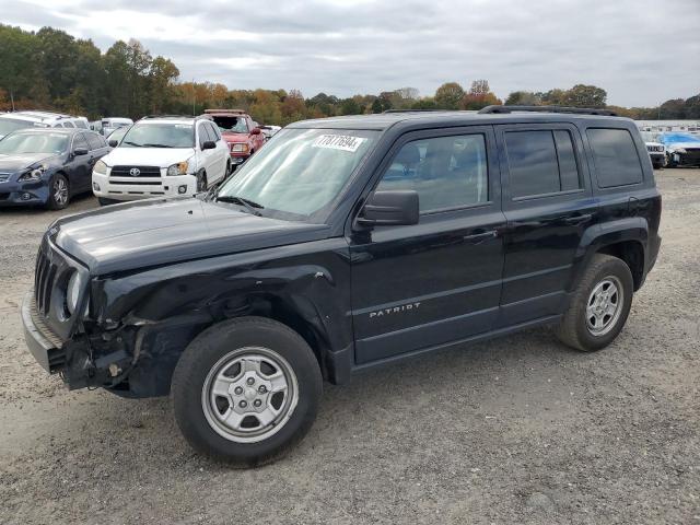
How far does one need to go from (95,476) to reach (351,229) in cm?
190

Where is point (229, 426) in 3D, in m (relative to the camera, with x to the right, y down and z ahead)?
(-0.64, 0.86, 3.23)

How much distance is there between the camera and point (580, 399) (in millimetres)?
4168

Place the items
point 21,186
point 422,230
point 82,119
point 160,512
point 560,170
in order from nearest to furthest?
point 160,512 → point 422,230 → point 560,170 → point 21,186 → point 82,119

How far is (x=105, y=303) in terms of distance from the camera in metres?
2.94

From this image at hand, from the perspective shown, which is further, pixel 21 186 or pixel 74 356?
pixel 21 186

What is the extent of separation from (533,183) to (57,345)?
318 centimetres

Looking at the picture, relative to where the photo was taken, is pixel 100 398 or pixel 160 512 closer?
pixel 160 512

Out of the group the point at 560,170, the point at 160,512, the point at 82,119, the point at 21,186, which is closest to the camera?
the point at 160,512

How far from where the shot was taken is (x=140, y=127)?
12.3 metres

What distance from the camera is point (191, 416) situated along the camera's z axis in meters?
3.09

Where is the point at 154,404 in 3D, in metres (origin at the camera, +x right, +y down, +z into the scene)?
(-1.28, 0.93, 3.99)

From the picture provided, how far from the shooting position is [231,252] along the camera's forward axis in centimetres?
319

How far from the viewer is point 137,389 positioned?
10.2 feet

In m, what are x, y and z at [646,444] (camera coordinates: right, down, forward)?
(1.75, 1.07, 3.59)

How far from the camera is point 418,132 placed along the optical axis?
383 cm

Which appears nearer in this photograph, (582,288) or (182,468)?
(182,468)

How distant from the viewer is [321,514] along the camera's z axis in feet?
9.61

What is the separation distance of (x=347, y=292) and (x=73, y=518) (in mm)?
1759

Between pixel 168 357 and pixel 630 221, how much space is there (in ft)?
12.1

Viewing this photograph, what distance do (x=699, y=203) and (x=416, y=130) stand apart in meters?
12.5

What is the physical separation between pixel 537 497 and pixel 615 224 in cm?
247

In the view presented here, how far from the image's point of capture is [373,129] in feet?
12.5
